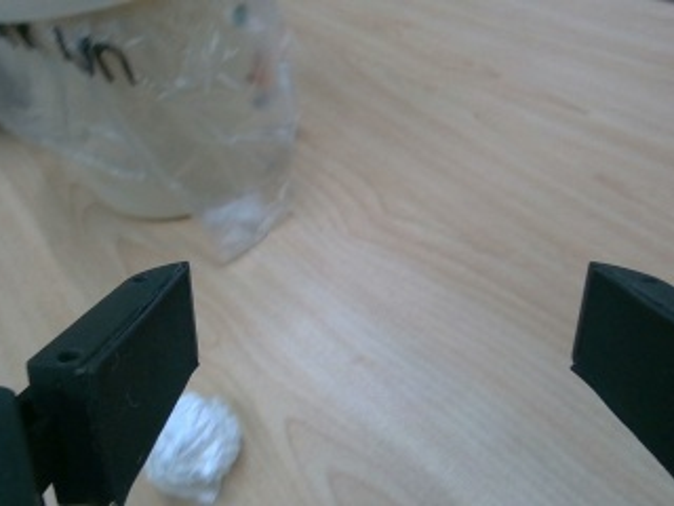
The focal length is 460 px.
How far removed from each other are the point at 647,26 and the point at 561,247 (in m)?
0.263

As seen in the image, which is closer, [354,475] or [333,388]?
[354,475]

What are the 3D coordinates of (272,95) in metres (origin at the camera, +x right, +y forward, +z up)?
(-0.036, 0.256, 0.088)

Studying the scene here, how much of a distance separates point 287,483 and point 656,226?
227 mm

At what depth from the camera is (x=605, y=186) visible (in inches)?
10.35

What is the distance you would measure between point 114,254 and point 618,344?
257mm

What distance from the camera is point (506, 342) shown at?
0.684 ft

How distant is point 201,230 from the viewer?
270mm

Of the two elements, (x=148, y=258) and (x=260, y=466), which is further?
(x=148, y=258)

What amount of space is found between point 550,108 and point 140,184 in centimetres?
26.8

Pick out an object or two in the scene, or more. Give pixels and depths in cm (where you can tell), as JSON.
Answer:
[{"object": "paper ball", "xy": [194, 448], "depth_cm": 16.7}, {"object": "clear plastic liner", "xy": [184, 138]}]

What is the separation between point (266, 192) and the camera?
0.879 feet

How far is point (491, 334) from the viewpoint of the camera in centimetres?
21.2

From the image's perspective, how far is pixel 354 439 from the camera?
0.620ft

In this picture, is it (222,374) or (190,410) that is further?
(222,374)

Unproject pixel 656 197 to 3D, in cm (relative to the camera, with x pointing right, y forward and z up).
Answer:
(18.0, 25.4, 3.2)

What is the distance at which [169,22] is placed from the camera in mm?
195

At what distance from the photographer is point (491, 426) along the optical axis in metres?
0.186
